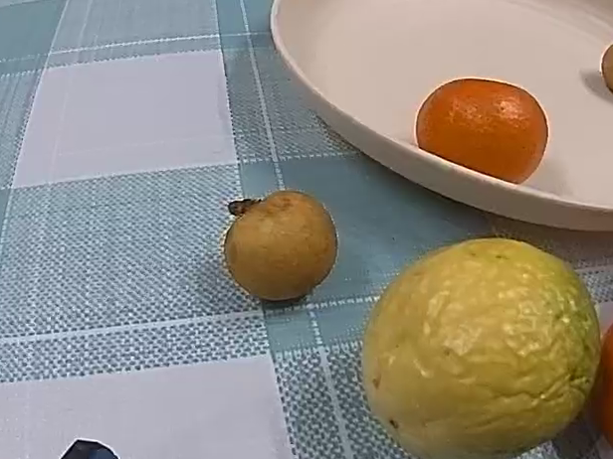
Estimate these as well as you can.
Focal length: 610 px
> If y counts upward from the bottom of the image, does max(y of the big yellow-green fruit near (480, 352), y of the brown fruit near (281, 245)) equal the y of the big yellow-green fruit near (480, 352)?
no
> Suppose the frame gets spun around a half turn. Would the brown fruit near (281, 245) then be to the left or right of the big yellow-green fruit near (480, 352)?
right
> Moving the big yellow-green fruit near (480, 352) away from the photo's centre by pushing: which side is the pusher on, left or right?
left
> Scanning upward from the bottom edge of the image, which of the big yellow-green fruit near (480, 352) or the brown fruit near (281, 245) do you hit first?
the big yellow-green fruit
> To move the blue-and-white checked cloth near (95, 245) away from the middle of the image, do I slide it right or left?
left
